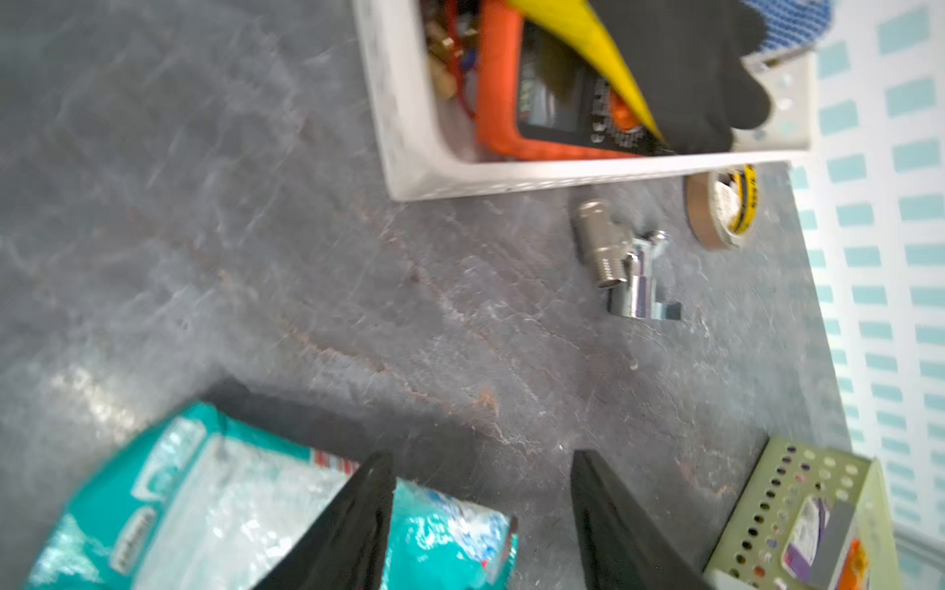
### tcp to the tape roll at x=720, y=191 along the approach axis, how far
That'd be 9.7 in.

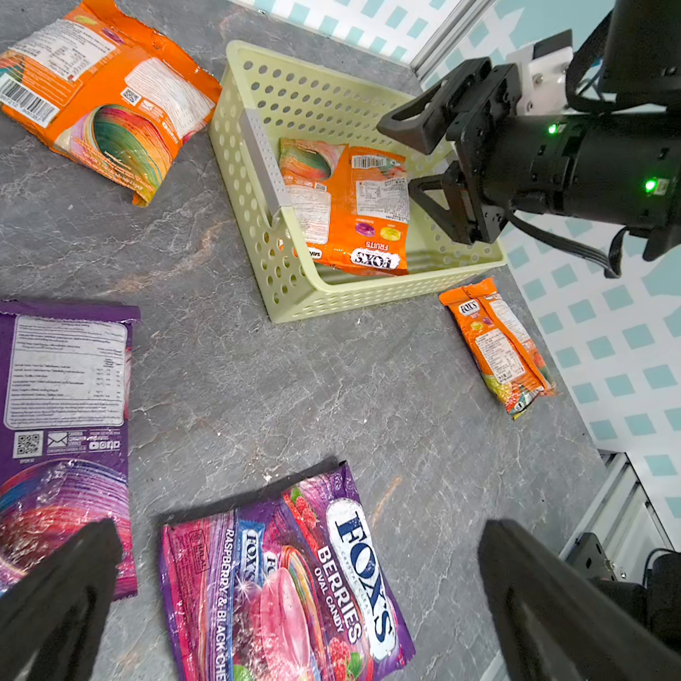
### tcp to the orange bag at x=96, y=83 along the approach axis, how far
That'd be 10.5 in.

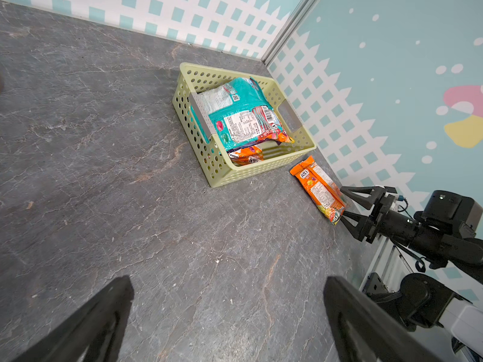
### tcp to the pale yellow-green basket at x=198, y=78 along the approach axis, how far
That'd be 14.7 in.

